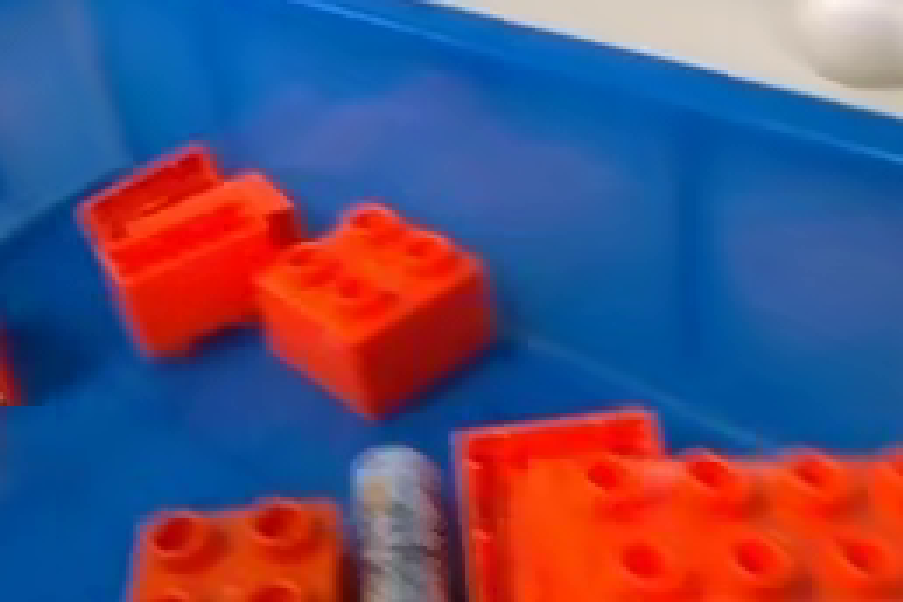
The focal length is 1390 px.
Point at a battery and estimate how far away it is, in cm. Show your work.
Location: (390, 582)
Opposite edges: (357, 591), (445, 588)
Apparent span = sqrt((445 - 357)**2 + (591 - 588)**2) = 88 px
Actual span ~ 1.3 cm
Depth = focal length * actual span / apparent span = 1390 * 1.3 / 88 = 20.5 cm
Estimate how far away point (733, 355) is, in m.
0.22
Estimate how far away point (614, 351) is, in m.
0.24
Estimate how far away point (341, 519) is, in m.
0.23
